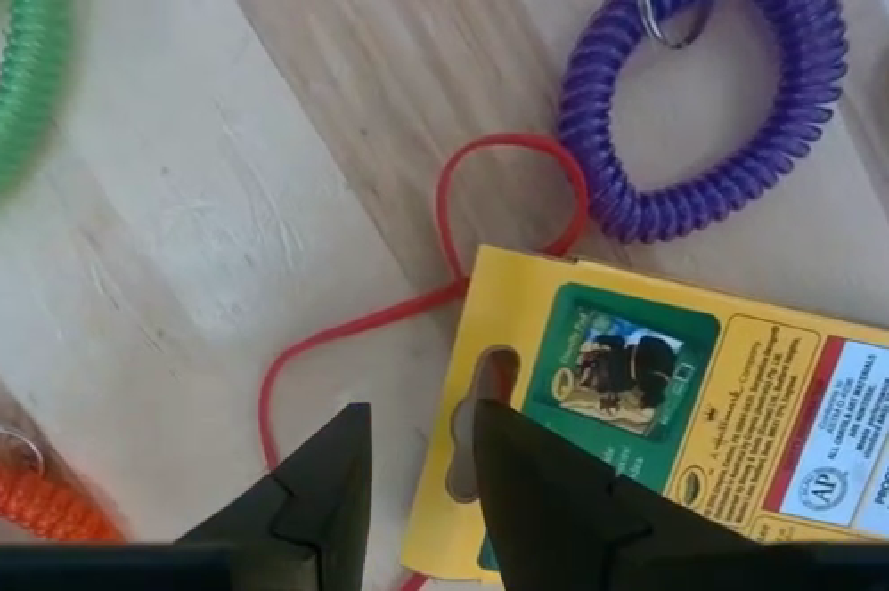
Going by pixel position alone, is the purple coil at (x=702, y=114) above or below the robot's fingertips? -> above
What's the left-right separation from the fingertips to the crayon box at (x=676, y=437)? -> 50 mm to the right
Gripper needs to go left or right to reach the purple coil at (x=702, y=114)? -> right
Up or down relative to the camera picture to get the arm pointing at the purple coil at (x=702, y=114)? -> up
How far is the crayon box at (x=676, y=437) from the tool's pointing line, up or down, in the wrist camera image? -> 5 mm down
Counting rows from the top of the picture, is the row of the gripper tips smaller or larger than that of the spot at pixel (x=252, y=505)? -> smaller
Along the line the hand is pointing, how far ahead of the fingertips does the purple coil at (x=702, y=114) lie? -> 28 mm
